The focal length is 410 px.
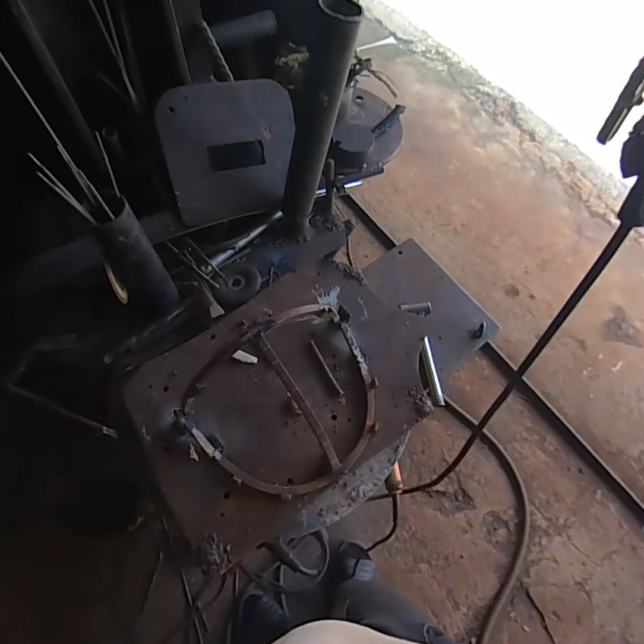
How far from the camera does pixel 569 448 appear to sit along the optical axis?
138.6cm

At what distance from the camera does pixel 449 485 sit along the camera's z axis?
52.00 inches

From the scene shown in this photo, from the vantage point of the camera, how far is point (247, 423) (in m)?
0.54

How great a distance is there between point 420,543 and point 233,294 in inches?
41.14

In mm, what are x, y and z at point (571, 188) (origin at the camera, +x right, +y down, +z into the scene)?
(1331, -716, 2167)

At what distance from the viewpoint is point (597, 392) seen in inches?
58.78

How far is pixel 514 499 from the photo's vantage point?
129.9 cm

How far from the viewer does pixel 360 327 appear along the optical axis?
61.4 cm

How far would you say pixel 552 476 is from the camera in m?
1.34

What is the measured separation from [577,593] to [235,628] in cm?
101.4

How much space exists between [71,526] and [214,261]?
3.238 feet

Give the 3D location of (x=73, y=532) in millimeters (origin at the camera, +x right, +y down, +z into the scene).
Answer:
(-701, 594, 1144)

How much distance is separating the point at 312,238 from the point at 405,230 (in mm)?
1165

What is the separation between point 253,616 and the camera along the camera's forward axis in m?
1.13

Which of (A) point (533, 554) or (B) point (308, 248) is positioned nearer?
(B) point (308, 248)

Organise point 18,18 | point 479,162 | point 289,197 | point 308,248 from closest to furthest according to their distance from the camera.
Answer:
point 18,18 < point 289,197 < point 308,248 < point 479,162

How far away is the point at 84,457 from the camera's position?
116.4 centimetres

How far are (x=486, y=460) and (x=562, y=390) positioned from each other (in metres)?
0.42

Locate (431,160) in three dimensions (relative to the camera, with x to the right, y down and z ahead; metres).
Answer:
(0.559, -0.826, 2.069)

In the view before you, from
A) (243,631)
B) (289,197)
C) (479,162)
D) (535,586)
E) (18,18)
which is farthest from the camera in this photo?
(479,162)

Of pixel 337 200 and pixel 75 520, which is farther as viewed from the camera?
pixel 337 200

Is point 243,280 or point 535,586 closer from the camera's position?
point 243,280

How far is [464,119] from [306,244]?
206.6cm
